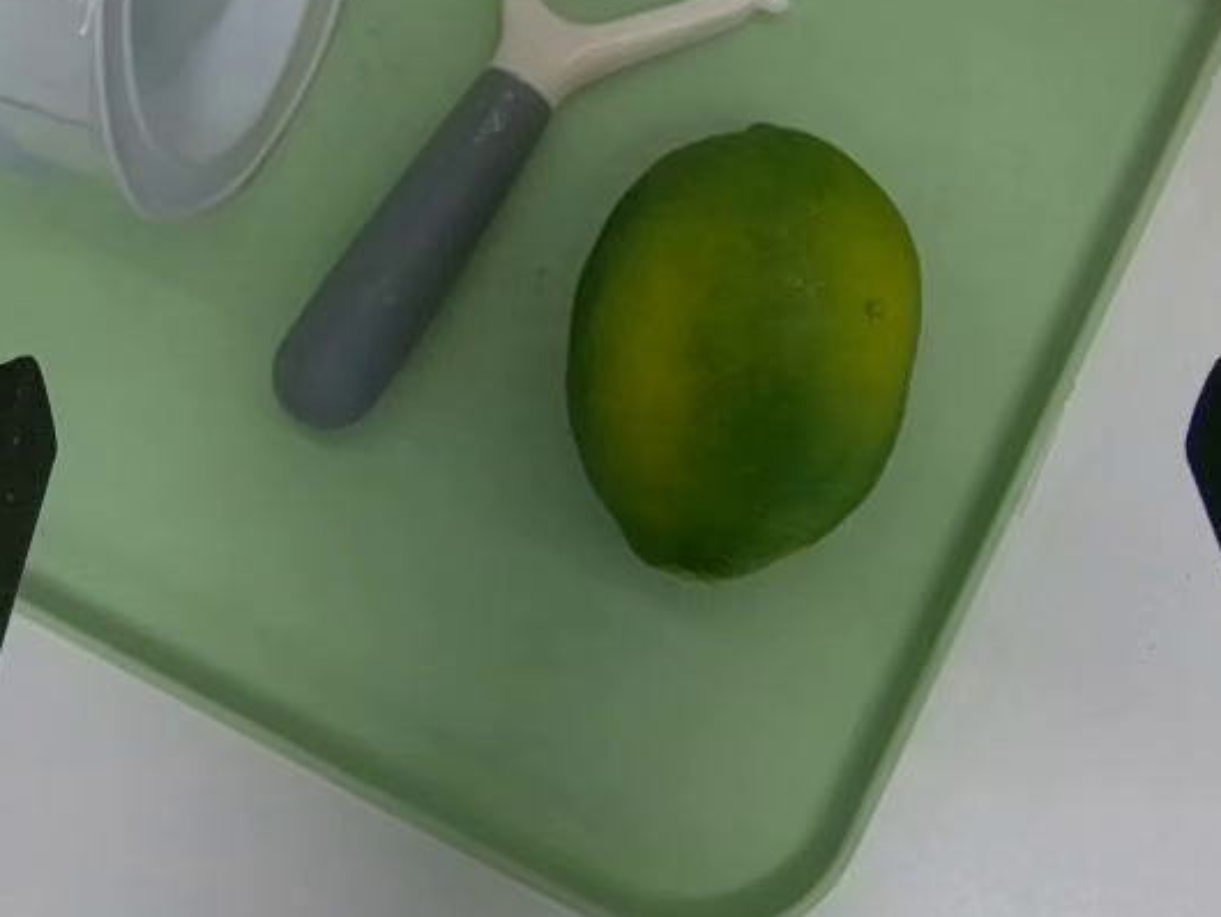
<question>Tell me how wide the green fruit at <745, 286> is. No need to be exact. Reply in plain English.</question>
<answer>The span of the green fruit at <745, 286> from edge to edge is 0.06 m.</answer>
